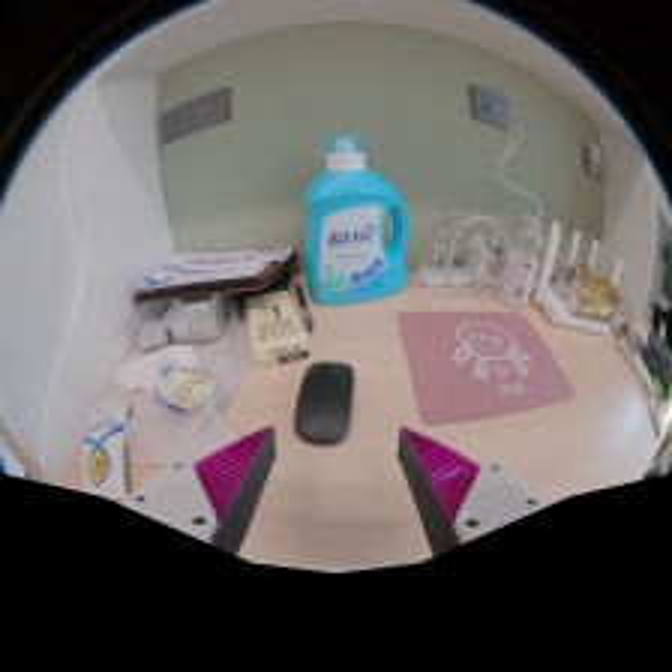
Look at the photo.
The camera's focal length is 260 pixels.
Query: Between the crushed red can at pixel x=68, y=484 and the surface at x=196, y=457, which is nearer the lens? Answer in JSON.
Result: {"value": null}
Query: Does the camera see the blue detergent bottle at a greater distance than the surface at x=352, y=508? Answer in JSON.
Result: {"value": true}
